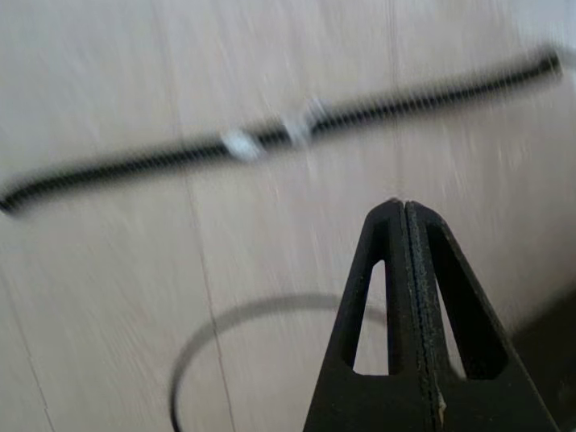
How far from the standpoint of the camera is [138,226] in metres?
0.506

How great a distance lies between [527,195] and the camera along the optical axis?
1.560 ft

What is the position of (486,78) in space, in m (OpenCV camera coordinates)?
(0.175, -0.122, 0.448)

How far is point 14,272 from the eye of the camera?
524 millimetres

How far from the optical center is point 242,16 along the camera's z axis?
45.1 centimetres

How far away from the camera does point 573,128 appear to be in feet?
1.524

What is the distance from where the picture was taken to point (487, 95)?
1.487 ft

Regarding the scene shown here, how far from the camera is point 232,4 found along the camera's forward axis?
0.449m

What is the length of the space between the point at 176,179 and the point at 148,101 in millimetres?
70

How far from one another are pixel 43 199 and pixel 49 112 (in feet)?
0.257

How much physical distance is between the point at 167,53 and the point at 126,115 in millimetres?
64

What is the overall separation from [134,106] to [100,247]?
0.136 m

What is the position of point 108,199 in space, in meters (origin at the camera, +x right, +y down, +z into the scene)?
(-0.160, -0.014, 0.501)

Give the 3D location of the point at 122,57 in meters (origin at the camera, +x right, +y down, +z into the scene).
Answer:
(-0.136, -0.132, 0.467)

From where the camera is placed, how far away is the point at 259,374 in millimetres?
542

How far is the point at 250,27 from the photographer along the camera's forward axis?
45.3 cm

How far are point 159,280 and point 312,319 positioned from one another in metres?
0.152

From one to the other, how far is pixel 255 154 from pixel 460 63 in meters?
0.198
